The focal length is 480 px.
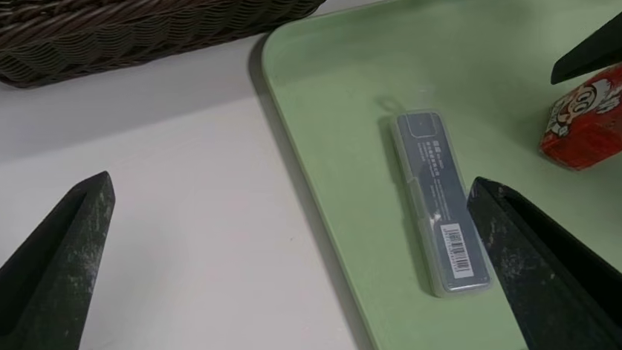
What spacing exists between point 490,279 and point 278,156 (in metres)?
0.15

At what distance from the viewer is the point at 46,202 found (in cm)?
28.3

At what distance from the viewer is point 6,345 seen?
0.07m

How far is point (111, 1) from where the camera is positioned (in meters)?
0.23

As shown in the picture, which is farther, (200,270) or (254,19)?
(254,19)

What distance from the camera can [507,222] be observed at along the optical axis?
0.356 feet

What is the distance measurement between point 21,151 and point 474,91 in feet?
1.06

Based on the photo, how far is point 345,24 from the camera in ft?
1.23

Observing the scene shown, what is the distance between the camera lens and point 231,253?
0.29 m

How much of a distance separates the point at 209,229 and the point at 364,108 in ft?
0.46

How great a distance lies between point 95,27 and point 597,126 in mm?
301

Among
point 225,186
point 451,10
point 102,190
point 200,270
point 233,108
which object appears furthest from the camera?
point 451,10

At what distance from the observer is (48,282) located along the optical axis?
7.8 centimetres

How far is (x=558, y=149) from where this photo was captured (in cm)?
35.2

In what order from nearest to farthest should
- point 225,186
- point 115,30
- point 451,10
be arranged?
point 115,30 → point 225,186 → point 451,10

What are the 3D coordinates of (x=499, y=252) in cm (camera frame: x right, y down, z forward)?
(4.2, 1.8, 11.3)

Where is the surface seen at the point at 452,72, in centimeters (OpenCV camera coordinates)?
(10.4, -7.6, 37.8)

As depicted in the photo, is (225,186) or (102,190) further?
(225,186)

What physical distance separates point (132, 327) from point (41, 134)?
0.14m

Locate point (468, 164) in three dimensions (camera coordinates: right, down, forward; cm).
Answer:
(10.8, -0.7, 35.0)

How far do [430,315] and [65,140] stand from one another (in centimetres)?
25.9

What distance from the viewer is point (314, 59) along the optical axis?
14.10 inches
